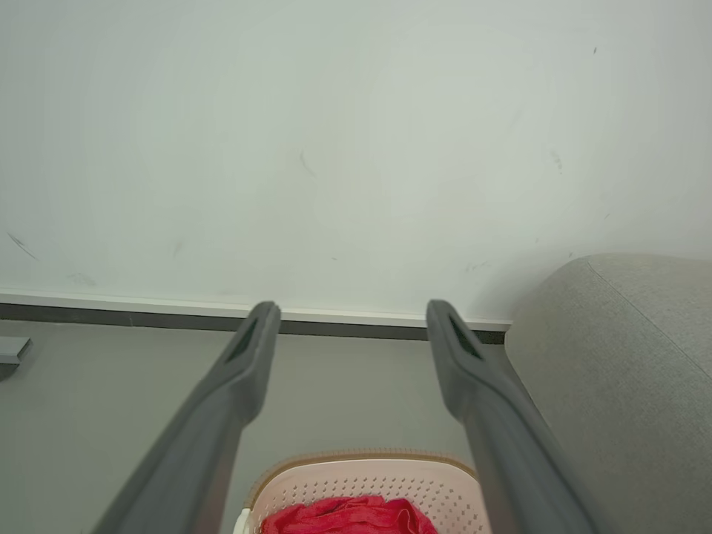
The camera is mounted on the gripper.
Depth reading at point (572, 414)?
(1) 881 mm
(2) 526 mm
(2) 526 mm
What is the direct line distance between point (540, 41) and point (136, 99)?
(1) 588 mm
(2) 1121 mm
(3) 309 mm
(1) 588 mm
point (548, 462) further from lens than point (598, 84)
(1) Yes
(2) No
(2) No
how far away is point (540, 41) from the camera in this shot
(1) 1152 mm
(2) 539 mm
(2) 539 mm
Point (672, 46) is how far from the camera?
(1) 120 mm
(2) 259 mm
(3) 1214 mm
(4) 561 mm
(4) 561 mm
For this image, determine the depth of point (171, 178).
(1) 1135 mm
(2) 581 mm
(2) 581 mm
